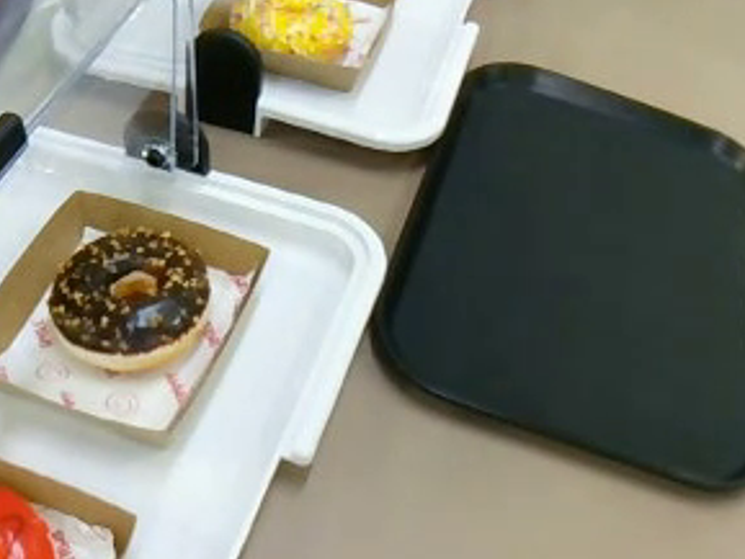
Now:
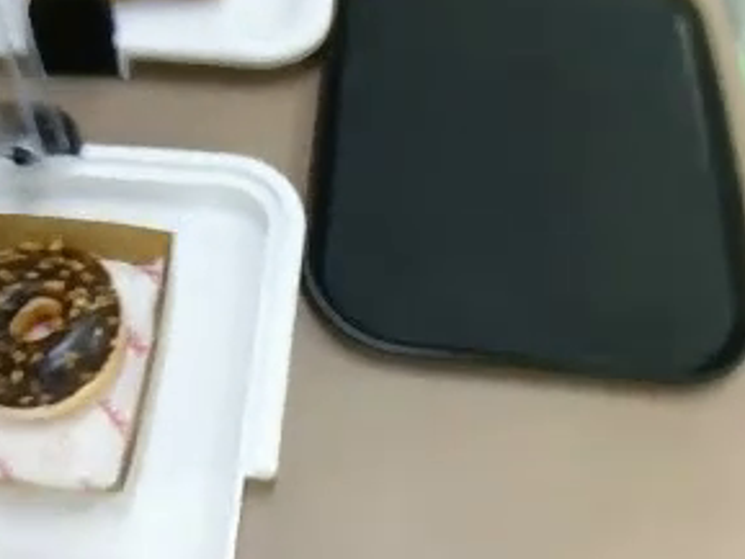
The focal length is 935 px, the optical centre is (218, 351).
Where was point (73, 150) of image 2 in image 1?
[201, 170]
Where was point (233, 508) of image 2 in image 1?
[263, 480]
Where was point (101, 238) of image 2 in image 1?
[207, 242]
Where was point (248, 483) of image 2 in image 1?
[283, 464]
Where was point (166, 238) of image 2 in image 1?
[263, 254]
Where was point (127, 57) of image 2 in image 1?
[263, 117]
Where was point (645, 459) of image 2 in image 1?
[650, 544]
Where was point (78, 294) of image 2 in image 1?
[176, 272]
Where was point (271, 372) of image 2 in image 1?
[327, 377]
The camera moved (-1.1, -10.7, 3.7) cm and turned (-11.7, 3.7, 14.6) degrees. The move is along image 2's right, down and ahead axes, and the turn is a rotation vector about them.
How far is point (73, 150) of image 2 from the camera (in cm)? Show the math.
In image 1: (201, 170)
Lens distortion: small
Corrected for the turn = (201, 170) rotated by (11.7, -3.7, -14.6) degrees = (64, -20)
Parallax in y = -20 - 150 = -170 px
Pixels from centre = -20 - 351 = -371 px
Depth = (focal length * move down - pixels from centre * move ahead) / parallax = (935 * (-10.7) - (-371) * 3.7) / (-170) = (-10004.5 - (-1372.7)) / (-170) = -8631.8 / (-170) = 50.8 cm
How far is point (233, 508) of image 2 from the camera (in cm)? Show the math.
In image 1: (263, 480)
Lens distortion: small
Corrected for the turn = (263, 480) rotated by (11.7, -3.7, -14.6) degrees = (210, 282)
Parallax in y = 282 - 508 = -226 px
Pixels from centre = 282 - 351 = -69 px
Depth = (focal length * move down - pixels from centre * move ahead) / parallax = (935 * (-10.7) - (-69) * 3.7) / (-226) = (-10004.5 - (-255.3)) / (-226) = -9749.2 / (-226) = 43.1 cm
